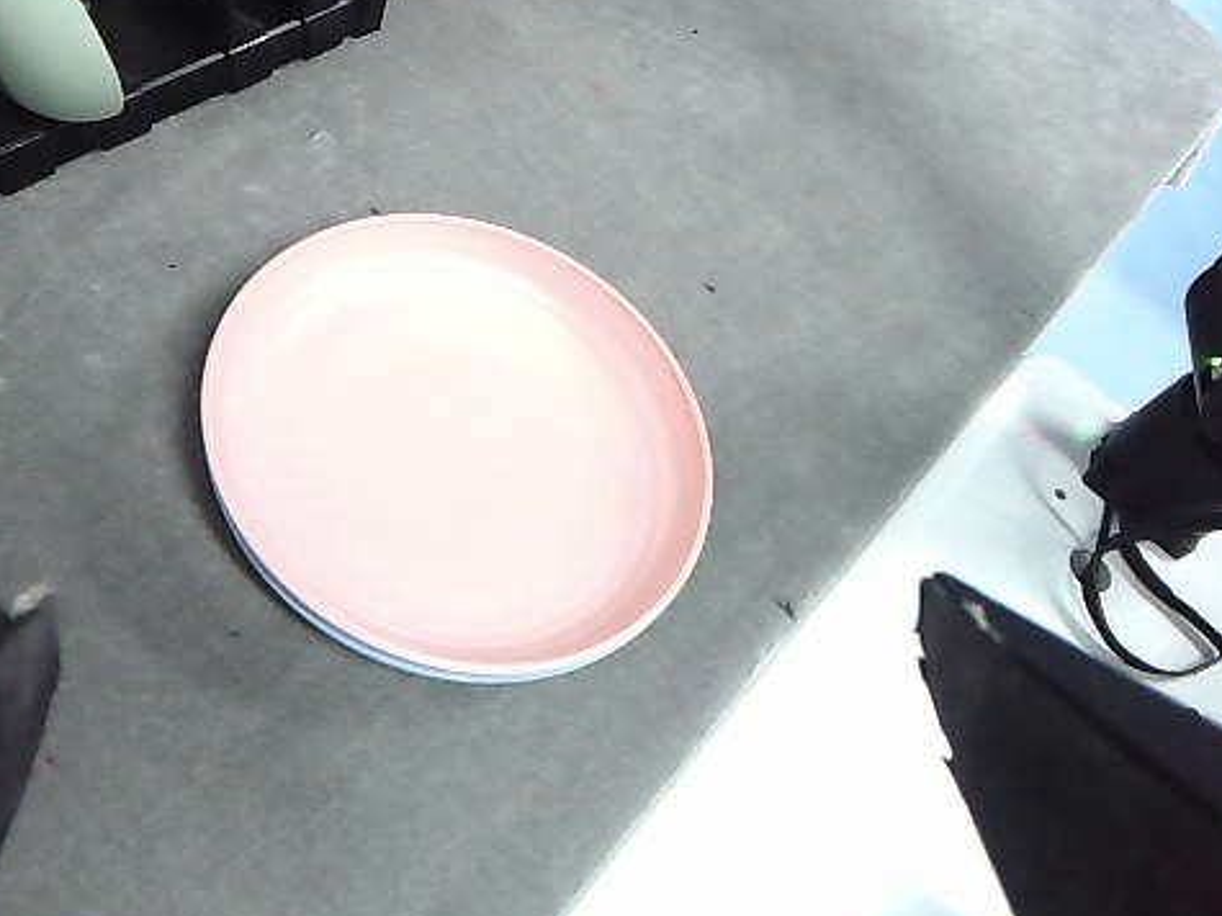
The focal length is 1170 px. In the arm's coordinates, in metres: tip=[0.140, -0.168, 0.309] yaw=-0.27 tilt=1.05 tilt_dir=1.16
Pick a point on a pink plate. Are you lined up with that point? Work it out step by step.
Pink plate: pixel (456, 436)
Spot straight below the gripper: below the picture
Gap right in the picture ≈ 0.051 m
Gap up in the picture ≈ 0.211 m
Picture right, in the arm's axes = (cos(yaw), sin(yaw)) = (cos(-0.27), sin(-0.27)) = (0.964, -0.267)
Picture up, in the arm's axes = (-sin(yaw), cos(yaw)) = (0.267, 0.964)
Move = gap right · picture right + gap up · picture up = 0.051 · (0.964, -0.267) + 0.211 · (0.267, 0.964) = (0.106, 0.190) m
Goal = tip + move = (0.140, -0.168) + (0.106, 0.190) = (0.246, 0.022) m
Length of the move = √(0.106² + 0.190²) = 0.218 m
Lined up (within 0.02 m)? 0.218 ≥ 0.02, so no
